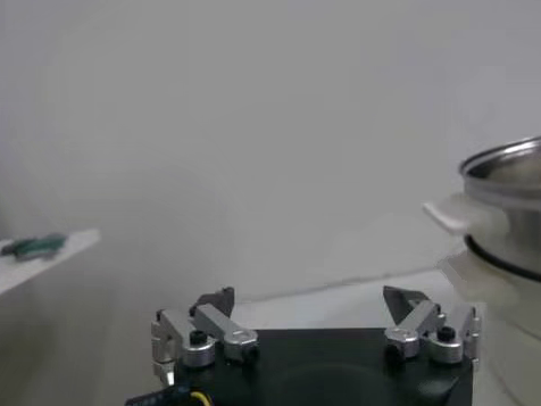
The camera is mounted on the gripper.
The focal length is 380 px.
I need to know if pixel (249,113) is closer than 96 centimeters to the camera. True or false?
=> True.
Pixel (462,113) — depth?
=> About 59 centimeters from the camera.
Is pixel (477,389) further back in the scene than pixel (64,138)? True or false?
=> False.
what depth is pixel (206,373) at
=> I'd say 15 centimeters.
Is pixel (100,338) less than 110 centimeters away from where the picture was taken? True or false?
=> True.
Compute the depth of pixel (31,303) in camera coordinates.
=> I'd say 77 centimeters.
